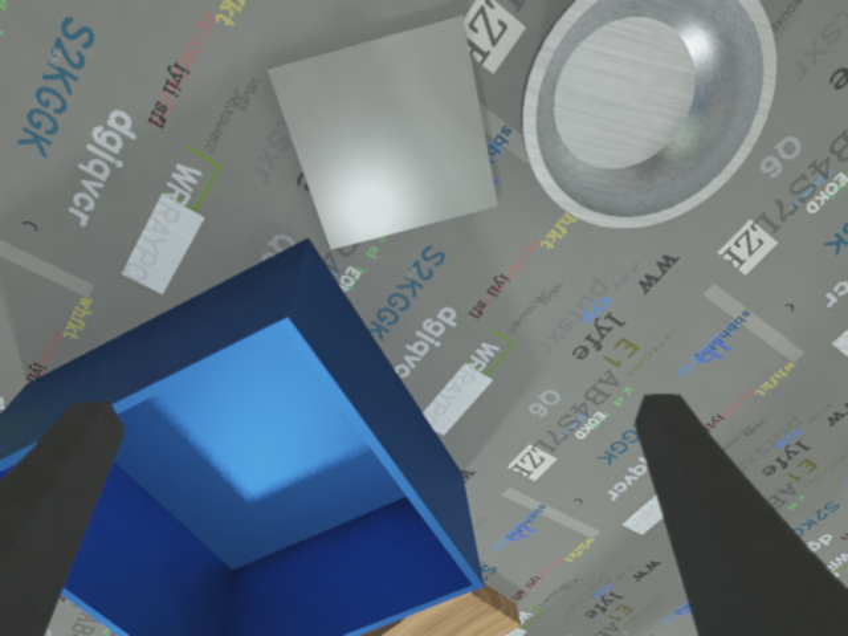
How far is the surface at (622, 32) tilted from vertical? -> 90°.
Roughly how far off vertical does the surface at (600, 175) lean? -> 53°.
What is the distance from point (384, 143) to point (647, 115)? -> 4.3 inches.
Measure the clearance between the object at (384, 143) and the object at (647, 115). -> 0.7 inches.
